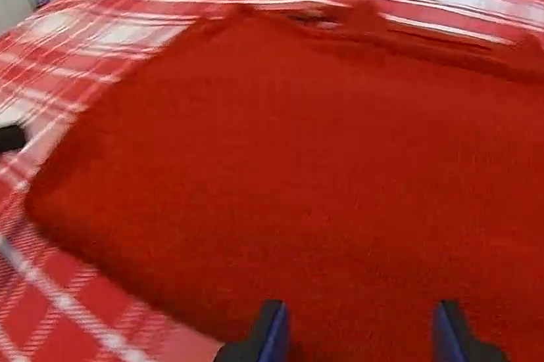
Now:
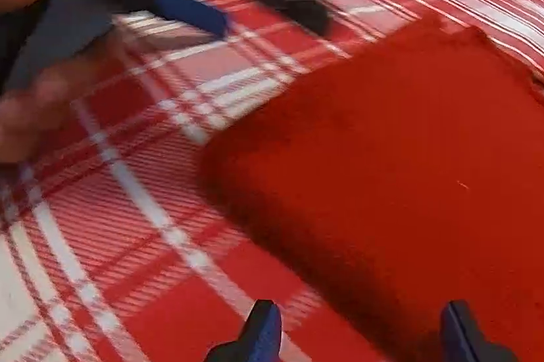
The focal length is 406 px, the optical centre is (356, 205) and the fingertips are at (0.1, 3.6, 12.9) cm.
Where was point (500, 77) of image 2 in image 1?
[269, 36]
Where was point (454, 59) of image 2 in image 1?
[219, 42]
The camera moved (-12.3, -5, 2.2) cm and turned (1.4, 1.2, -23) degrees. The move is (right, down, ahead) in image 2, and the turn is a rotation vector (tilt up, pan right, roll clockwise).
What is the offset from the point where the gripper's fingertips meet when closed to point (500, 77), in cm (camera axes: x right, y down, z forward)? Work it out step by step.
In image 1: (269, 36)
Lens distortion: too large to triangulate
Depth by eye: about 26.1 cm
Right of the camera: about 10.1 cm
Down from the camera: about -8.9 cm
Offset = (right, down, depth) - fingertips = (10.1, -8.9, 26.1) - (0.1, 3.6, 12.9) = (10.0, -12.5, 13.2) cm
Between the fingers? no
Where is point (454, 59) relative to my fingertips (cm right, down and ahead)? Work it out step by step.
In image 1: (219, 42)
Lens distortion: too large to triangulate
Depth by eye: about 25.0 cm
Right of the camera: about 6.5 cm
Down from the camera: about -9.6 cm
Offset = (right, down, depth) - fingertips = (6.5, -9.6, 25.0) - (0.1, 3.6, 12.9) = (6.4, -13.2, 12.1) cm
Between the fingers? no
